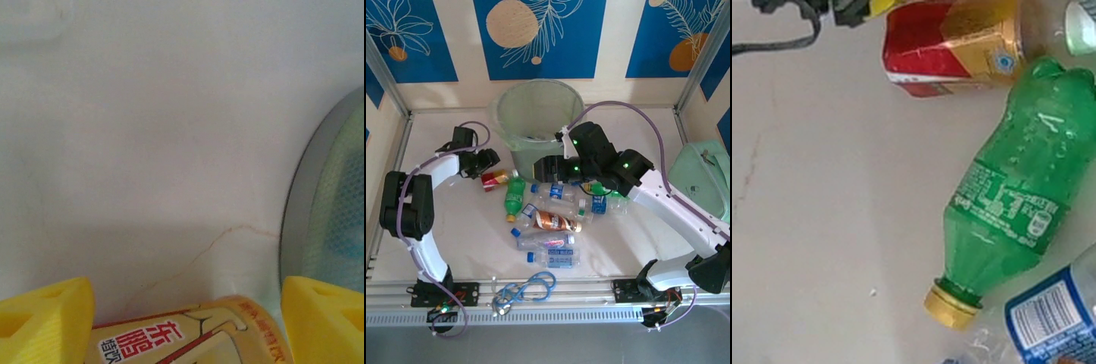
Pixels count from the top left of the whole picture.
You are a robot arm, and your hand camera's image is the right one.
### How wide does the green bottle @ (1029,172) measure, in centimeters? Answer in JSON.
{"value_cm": 5.9}

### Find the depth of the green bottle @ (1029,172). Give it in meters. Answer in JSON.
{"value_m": 0.329}

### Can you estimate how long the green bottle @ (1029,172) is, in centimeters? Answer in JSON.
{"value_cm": 15.0}

